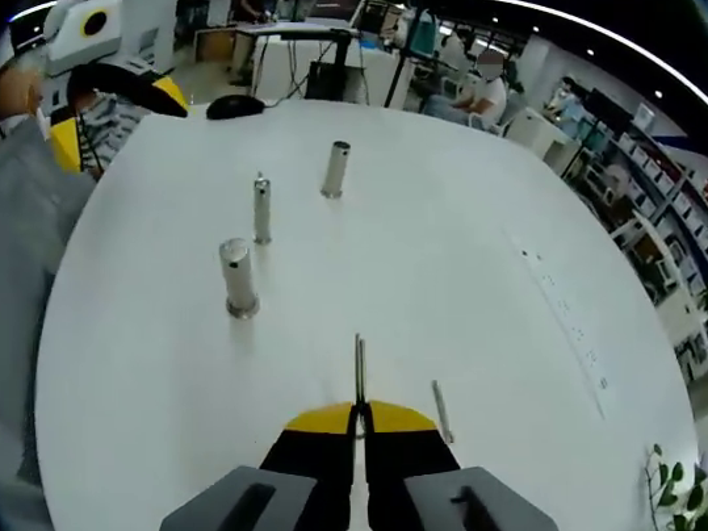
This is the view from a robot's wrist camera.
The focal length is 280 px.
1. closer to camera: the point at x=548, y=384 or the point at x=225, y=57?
The point at x=548, y=384.
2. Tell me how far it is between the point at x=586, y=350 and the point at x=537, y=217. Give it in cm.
27.8 cm.
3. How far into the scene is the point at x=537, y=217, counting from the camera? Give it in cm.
44.6 cm.
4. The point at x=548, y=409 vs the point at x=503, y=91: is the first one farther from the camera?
Nope.
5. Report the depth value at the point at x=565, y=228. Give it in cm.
47.0 cm.
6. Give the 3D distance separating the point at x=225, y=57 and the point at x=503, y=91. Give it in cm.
437.4 cm.
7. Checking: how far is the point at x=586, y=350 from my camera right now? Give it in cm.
26.2 cm.
